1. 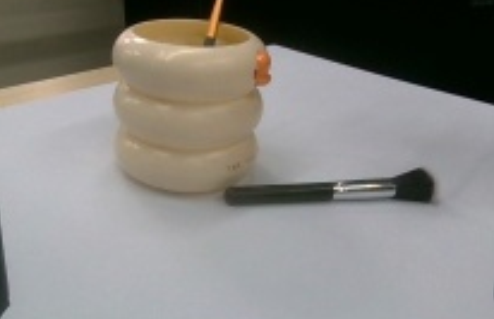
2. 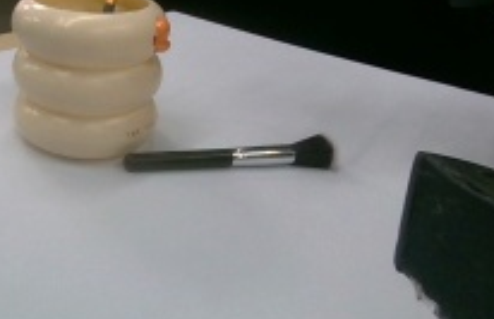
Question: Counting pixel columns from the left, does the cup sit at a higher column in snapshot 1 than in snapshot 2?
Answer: Yes.

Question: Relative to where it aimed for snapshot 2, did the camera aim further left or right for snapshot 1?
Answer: Left.

